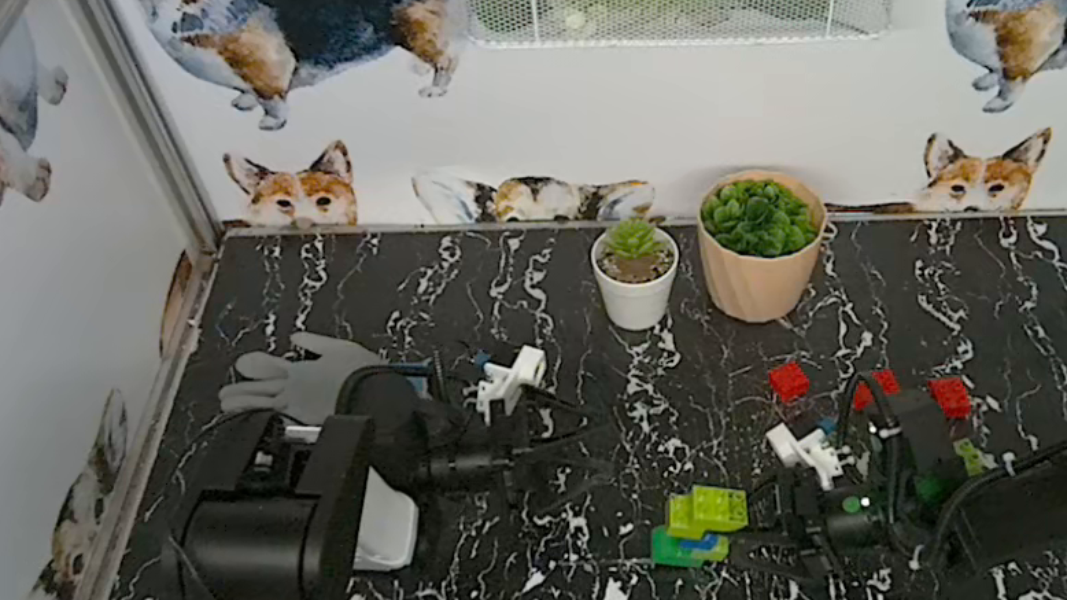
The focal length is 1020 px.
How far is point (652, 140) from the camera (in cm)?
121.1
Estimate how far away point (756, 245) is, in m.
1.071
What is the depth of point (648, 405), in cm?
107.7
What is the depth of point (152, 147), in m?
1.135
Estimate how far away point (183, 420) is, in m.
1.074
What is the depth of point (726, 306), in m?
1.139
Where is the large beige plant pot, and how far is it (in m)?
(760, 234), 1.071 m
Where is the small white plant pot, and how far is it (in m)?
(637, 265), 1.099 m
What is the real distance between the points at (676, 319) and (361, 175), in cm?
43.2
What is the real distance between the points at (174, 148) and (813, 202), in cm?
72.0
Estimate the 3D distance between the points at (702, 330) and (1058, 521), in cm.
53.9
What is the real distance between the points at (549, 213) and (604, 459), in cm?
37.8
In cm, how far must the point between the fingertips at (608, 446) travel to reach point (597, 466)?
4.9
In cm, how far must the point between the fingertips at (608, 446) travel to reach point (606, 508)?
11.5
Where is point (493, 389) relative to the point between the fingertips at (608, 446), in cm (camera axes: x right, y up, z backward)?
-10.5, 5.0, -1.9
